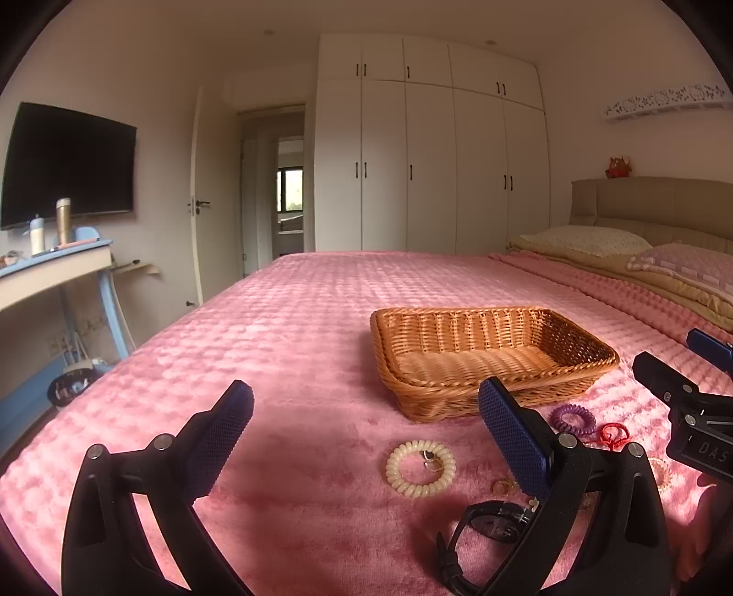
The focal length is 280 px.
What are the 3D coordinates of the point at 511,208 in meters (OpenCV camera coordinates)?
(1.257, -0.821, 2.113)

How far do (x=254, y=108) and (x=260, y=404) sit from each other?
3055mm

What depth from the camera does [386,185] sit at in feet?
6.718

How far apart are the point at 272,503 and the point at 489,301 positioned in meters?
0.622

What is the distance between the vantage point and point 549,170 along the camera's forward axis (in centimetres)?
200.3

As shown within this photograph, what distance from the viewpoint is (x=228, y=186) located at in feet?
7.926

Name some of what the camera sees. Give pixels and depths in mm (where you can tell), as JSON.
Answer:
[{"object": "empty wicker basket", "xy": [490, 358], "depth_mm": 357}, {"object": "desk", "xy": [51, 271]}, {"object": "black watch", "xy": [490, 523], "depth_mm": 127}, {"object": "purple coil tie", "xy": [573, 418]}, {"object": "cream coil hair tie", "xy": [420, 468]}, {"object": "wall TV", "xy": [69, 161]}]

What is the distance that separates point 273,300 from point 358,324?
0.817ft

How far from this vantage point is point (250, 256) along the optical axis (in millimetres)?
3808

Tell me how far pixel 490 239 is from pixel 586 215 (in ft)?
2.933

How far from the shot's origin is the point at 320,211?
2.081 meters

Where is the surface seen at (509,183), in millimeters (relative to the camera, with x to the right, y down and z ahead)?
(1228, -1034, 2050)

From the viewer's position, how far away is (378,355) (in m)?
0.261

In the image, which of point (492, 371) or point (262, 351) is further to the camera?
point (262, 351)

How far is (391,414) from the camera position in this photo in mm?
265

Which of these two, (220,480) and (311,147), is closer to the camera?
(220,480)

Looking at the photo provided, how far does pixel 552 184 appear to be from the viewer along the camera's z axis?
200.9 centimetres

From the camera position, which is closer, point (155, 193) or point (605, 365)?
point (605, 365)
